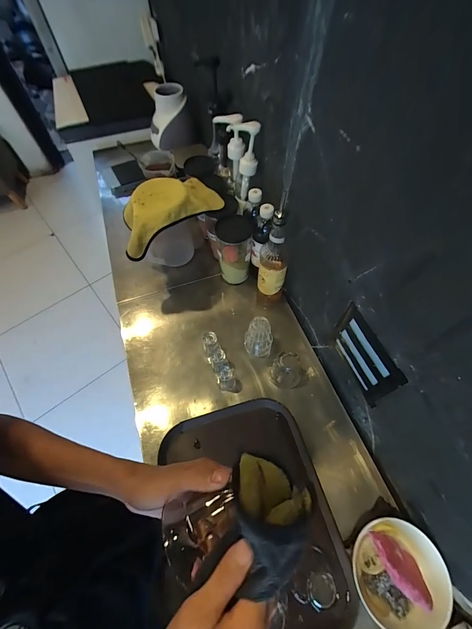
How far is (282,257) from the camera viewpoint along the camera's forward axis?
0.686 meters

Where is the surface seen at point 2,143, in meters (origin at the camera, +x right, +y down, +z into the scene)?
(-1.621, -1.188, 1.935)

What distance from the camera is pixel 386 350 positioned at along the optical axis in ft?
1.435

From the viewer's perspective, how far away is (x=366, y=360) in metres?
0.494

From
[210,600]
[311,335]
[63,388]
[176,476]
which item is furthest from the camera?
[63,388]

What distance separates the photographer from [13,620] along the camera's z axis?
23.4 centimetres

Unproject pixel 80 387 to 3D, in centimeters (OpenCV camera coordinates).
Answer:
(-84.9, 39.7, 152.1)

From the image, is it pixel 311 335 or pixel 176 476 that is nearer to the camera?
pixel 176 476

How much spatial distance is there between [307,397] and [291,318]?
21.4 cm

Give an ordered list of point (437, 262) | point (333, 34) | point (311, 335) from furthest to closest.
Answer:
point (311, 335) → point (333, 34) → point (437, 262)

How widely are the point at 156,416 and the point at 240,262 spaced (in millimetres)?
442

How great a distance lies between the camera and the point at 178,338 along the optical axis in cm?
76.7

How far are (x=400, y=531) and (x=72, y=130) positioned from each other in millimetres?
1549

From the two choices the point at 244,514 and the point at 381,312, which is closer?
the point at 244,514

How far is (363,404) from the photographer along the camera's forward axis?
57.2cm

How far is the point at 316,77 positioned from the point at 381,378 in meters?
0.471

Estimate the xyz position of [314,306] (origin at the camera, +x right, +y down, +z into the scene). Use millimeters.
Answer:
(189, -19, 670)

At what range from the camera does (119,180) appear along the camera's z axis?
1.055 meters

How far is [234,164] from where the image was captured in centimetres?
72.6

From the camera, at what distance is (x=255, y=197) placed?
67.8 cm

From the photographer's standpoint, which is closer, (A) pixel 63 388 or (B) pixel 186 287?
(B) pixel 186 287

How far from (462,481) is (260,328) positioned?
0.425 meters

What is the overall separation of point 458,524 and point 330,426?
0.269 m
